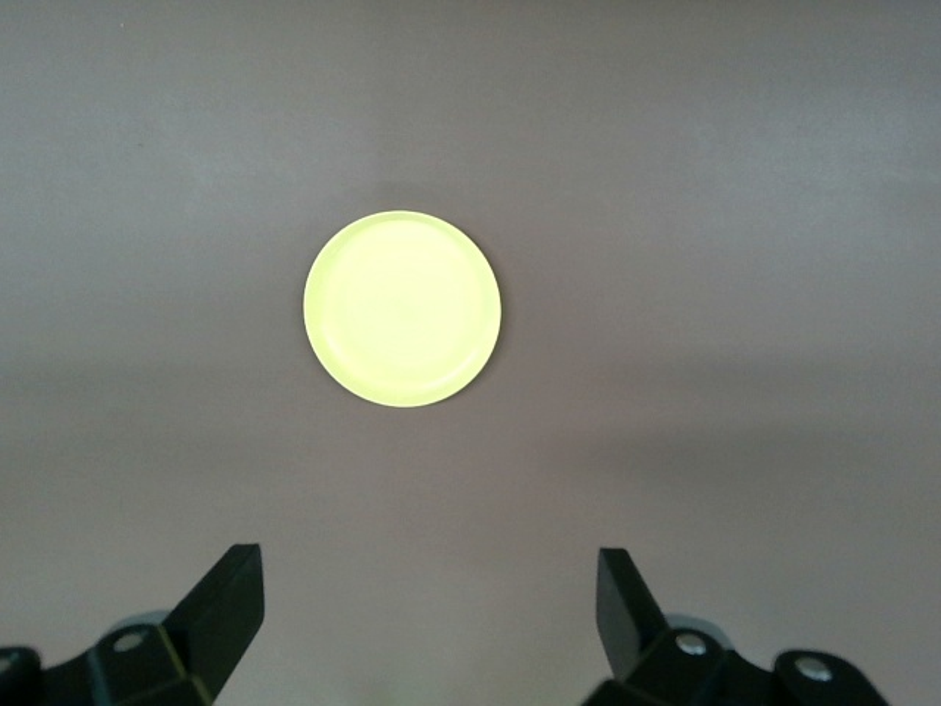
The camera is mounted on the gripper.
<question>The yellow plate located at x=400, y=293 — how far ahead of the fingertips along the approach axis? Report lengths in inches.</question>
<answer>Approx. 15.3 in.</answer>
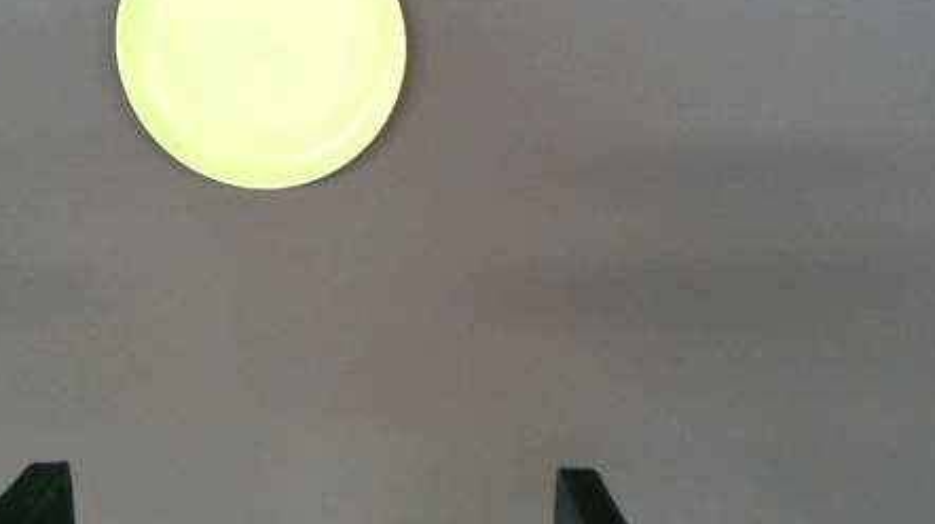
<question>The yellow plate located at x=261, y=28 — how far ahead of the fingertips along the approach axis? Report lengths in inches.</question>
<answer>Approx. 15.1 in.</answer>
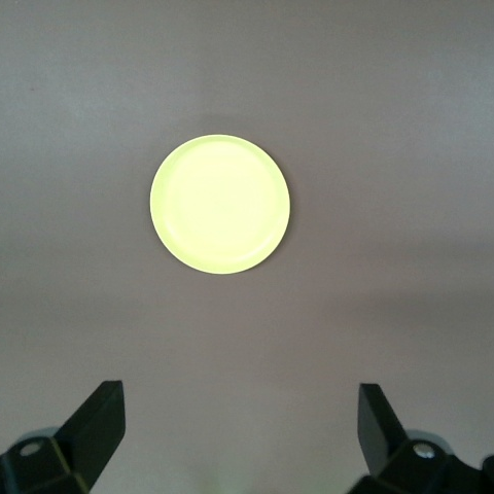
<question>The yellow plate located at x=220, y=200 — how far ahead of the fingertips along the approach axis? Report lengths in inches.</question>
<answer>Approx. 15.2 in.</answer>
